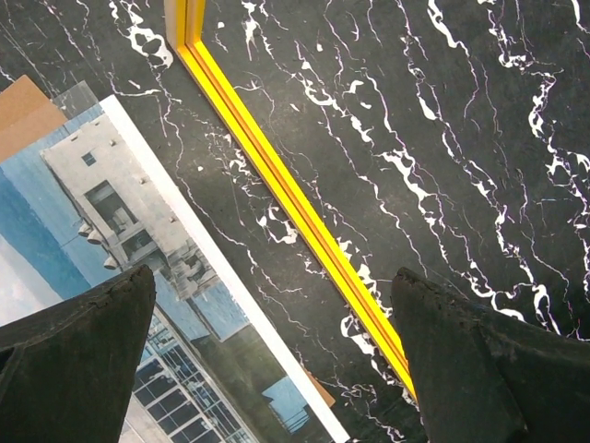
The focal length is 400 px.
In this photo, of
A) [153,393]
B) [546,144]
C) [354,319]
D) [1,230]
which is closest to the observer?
[1,230]

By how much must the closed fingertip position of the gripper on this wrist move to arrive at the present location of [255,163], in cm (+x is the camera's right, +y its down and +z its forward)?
(-2.6, -7.0, 20.6)

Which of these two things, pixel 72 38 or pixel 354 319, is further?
pixel 354 319

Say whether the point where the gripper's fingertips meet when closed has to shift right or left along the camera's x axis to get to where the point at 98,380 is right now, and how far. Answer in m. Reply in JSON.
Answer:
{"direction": "left", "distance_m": 0.042}

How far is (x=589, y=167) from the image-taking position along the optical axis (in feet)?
1.464

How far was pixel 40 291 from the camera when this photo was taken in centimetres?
32.5

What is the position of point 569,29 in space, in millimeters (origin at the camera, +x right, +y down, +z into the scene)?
(285, -199, 425)

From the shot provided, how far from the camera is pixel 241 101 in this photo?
34.8cm

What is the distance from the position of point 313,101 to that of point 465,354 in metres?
0.312

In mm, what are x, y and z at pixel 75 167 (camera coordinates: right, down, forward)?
(-184, -45, 324)

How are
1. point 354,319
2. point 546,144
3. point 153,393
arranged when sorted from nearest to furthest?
point 153,393, point 354,319, point 546,144

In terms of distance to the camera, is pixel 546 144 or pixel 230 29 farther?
pixel 546 144

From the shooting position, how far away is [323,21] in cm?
36.5

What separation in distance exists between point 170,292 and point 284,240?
0.114m

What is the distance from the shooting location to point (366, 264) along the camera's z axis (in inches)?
15.58

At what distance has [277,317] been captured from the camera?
0.380 metres

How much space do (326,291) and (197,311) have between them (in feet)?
0.406

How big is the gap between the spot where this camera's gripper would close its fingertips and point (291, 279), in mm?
234

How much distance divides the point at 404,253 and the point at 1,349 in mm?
372

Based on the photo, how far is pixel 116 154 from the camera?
331 mm

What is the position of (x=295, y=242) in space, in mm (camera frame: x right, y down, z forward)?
(0, 20, 378)

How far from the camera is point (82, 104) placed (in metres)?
0.321

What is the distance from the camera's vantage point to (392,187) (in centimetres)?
39.5

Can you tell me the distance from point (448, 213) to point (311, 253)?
0.488 feet

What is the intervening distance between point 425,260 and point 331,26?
0.799ft

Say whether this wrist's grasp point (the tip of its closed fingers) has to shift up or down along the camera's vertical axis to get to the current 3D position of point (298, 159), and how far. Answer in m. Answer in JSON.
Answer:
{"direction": "up", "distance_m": 0.077}

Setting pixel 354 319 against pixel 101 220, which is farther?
pixel 354 319
